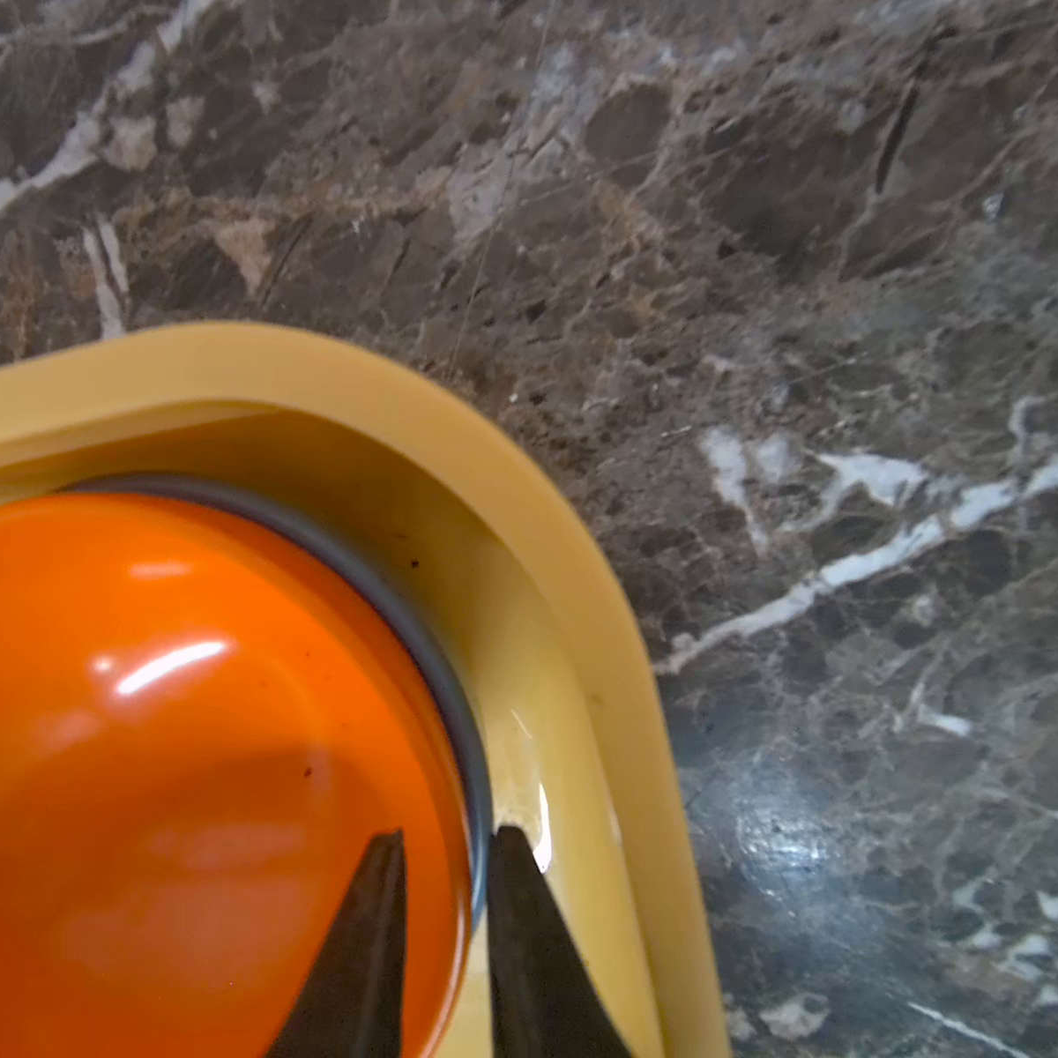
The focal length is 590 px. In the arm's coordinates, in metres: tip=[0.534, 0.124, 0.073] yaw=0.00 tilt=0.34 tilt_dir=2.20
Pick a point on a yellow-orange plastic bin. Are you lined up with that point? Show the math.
Yellow-orange plastic bin: pixel (243, 367)
Going straight down, the gripper lands at: (442, 862)
Offset right in the picture ≈ -0.018 m
Offset up in the picture ≈ 0.071 m
Picture right, in the arm's axes = (cos(yaw), sin(yaw)) = (cos(0.00), sin(0.00)) = (1.000, 0.000)
Picture up, in the arm's axes = (-sin(yaw), cos(yaw)) = (0.000, 1.000)
Move = offset right · picture right + offset up · picture up = -0.018 · (1.000, 0.000) + 0.071 · (0.000, 1.000) = (-0.018, 0.071) m
New position = tip + move = (0.534, 0.124) + (-0.018, 0.071) = (0.516, 0.195) m
Distance to move = √((-0.018)² + 0.071²) = 0.073 m
Lined up (within 0.02 m)? 0.073 ≥ 0.02, so no
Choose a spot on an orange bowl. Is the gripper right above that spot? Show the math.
Orange bowl: pixel (114, 733)
Going straight down, the gripper lands at: (442, 862)
Offset right in the picture ≈ -0.071 m
Offset up in the picture ≈ 0.005 m
Picture right, in the arm's axes = (cos(yaw), sin(yaw)) = (cos(0.00), sin(0.00)) = (1.000, 0.000)
Picture up, in the arm's axes = (-sin(yaw), cos(yaw)) = (0.000, 1.000)
Move = offset right · picture right + offset up · picture up = -0.071 · (1.000, 0.000) + 0.005 · (0.000, 1.000) = (-0.071, 0.005) m
New position = tip + move = (0.534, 0.124) + (-0.071, 0.005) = (0.463, 0.129) m
Distance to move = √((-0.071)² + 0.005²) = 0.071 m
Lined up (within 0.02 m)? 0.071 ≥ 0.02, so no
